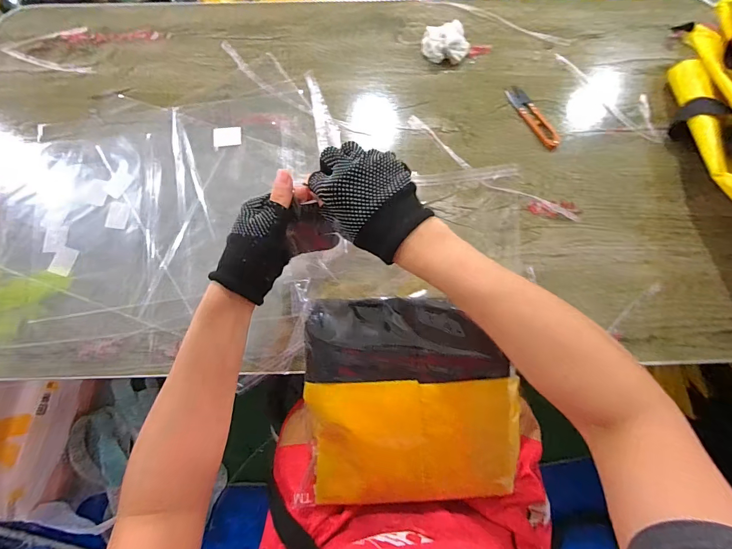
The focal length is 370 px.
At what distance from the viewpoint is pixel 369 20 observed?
0.60m

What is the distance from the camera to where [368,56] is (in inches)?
23.09

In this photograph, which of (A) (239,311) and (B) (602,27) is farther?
(B) (602,27)

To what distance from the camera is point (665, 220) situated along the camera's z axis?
1.674ft

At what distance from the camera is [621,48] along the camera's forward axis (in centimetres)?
59.1

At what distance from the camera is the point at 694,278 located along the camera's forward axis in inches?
19.61

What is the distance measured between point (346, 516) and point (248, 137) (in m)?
0.53

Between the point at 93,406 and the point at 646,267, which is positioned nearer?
the point at 646,267

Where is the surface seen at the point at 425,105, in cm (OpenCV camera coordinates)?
(9.1, -25.9, 56.2)

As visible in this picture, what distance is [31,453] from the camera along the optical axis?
2.456 feet

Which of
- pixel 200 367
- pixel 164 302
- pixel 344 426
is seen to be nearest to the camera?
pixel 200 367

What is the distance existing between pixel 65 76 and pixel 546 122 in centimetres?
75.5

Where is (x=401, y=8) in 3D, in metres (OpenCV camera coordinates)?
(0.058, -0.438, 0.604)

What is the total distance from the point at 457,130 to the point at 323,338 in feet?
1.23

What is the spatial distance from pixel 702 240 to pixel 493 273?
42.7 cm

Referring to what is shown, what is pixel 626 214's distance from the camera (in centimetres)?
51.8

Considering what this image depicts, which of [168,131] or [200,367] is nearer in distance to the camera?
[200,367]

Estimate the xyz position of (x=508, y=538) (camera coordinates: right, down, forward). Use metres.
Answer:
(0.170, 0.316, 0.439)

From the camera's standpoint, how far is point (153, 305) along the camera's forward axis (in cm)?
49.2

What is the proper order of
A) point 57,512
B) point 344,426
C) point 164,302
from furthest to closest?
point 57,512 → point 164,302 → point 344,426

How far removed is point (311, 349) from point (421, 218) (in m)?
0.18

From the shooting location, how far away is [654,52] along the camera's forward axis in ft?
1.93

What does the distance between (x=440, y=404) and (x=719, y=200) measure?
49.7 cm
